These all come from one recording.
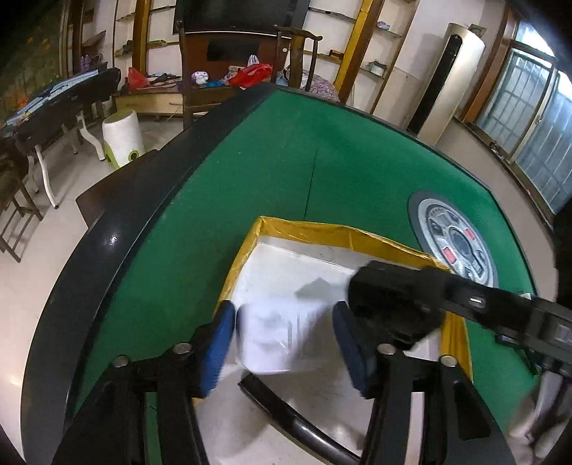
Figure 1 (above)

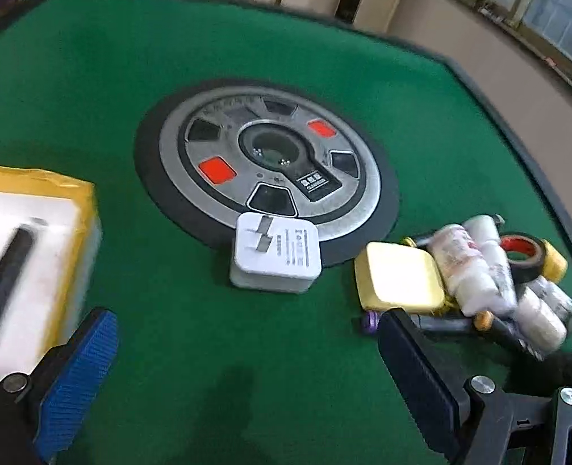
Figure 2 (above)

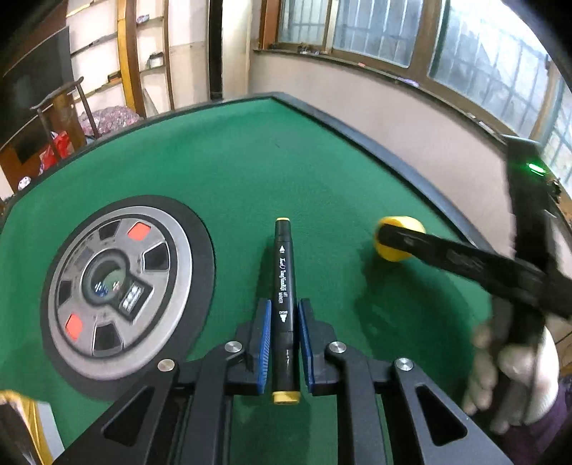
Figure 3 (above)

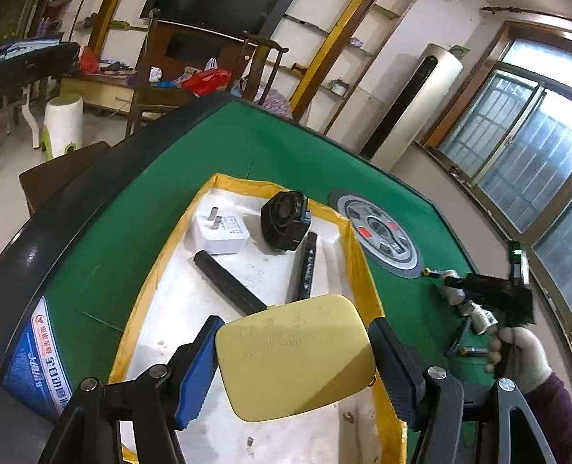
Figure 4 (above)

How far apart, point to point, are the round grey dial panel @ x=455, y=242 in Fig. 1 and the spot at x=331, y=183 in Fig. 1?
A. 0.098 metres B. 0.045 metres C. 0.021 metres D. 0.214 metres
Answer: D
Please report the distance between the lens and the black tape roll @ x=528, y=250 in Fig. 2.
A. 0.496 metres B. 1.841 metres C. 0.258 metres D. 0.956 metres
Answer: C
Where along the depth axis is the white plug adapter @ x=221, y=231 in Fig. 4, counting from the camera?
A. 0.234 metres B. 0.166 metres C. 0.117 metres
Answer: A
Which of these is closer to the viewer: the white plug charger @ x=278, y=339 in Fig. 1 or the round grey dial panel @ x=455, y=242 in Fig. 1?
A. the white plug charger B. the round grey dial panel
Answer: A
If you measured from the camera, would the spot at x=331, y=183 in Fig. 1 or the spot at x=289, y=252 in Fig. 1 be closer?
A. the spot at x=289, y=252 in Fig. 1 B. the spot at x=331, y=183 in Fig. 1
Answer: A
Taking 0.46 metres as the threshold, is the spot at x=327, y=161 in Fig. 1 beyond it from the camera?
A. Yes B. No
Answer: B
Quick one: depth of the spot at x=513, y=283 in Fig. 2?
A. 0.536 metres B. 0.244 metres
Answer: B
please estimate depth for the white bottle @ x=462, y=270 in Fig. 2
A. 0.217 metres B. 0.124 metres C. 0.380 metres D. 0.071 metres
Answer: A
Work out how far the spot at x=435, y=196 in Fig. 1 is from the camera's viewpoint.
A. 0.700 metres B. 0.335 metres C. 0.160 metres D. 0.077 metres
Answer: B
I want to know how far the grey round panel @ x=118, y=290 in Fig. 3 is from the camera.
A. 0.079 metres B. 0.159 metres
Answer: B
